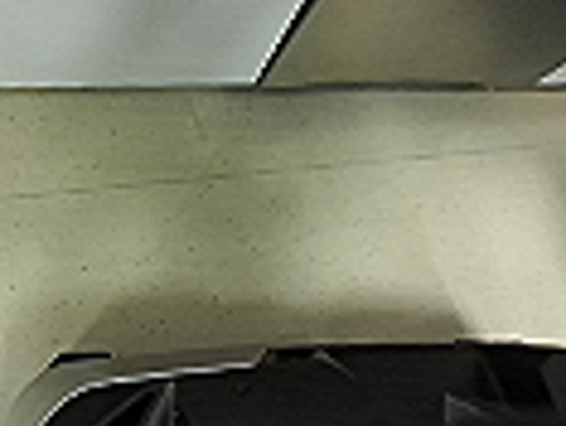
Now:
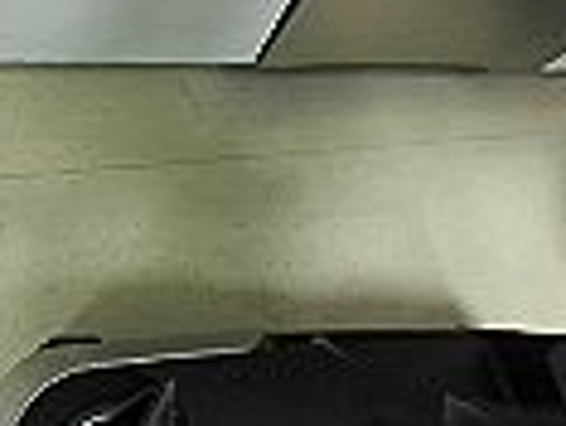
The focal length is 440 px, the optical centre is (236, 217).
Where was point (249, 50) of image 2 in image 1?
[249, 73]
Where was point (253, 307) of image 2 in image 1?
[257, 320]
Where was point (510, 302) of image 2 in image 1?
[509, 313]
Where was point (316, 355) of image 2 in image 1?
[318, 370]
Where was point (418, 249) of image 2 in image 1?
[418, 261]
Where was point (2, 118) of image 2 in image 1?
[13, 140]
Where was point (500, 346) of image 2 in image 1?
[496, 358]
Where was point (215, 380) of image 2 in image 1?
[221, 393]
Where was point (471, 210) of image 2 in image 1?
[470, 222]
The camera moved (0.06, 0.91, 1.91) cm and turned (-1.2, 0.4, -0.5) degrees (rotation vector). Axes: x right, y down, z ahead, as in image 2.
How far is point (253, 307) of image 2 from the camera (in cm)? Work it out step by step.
Same point in image 1: (257, 320)
Lens distortion: small
Without the rotation = (257, 320) rotated by (1.2, -0.4, 0.5) degrees = (253, 310)
Parallax in y = 310 - 307 = 3 px, too small to triangulate
Depth ≈ 60.9 cm
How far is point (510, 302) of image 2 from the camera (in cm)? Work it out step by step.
Same point in image 1: (509, 313)
Lens distortion: small
Without the rotation = (509, 313) rotated by (1.2, -0.4, 0.5) degrees = (503, 305)
Parallax in x = 503 - 510 = -7 px, too small to triangulate
Depth ≈ 78.1 cm
